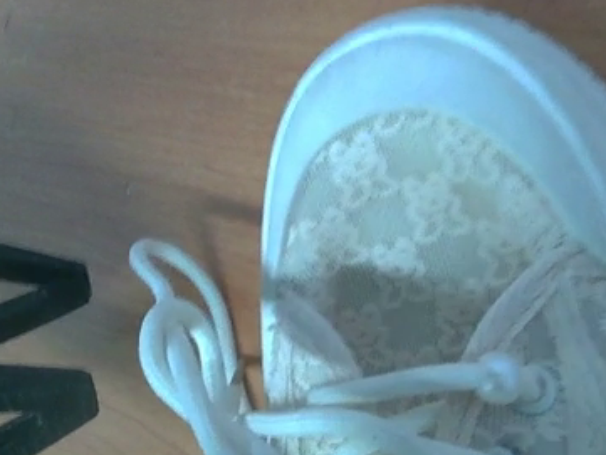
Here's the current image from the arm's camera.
Q: What's the camera depth reading for the spot at pixel (x=391, y=313) (cm)? Just the number.
A: 15.1
Q: Estimate the camera's range to the spot at pixel (x=574, y=316). Use cm. Just the number.
A: 11.5
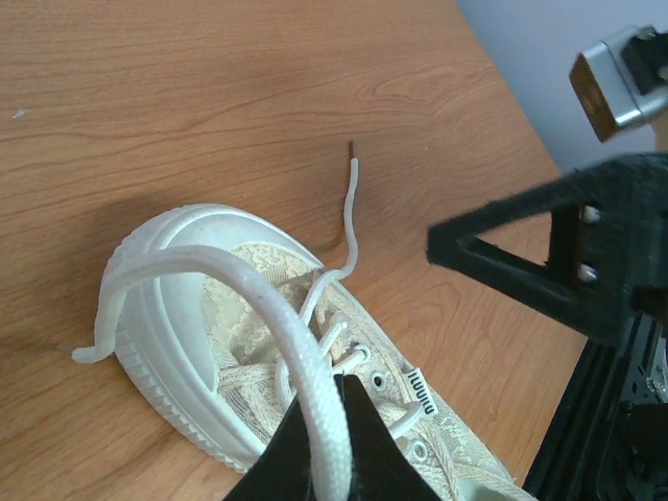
Q: What's the camera depth reading for the spot at pixel (x=474, y=355) (cm)? Just the number.
A: 31.1
Q: Estimate the camera's range to the spot at pixel (x=470, y=169). Use cm. Just the number.
A: 41.3
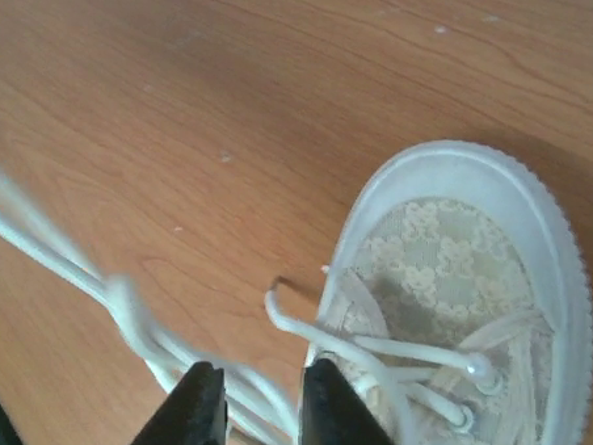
Q: What's the camera depth reading for the spot at pixel (x=459, y=439) (cm)? Just the number.
A: 16.6
Q: Estimate the camera's range to the spot at pixel (x=567, y=410). Use cm. Just the number.
A: 17.3
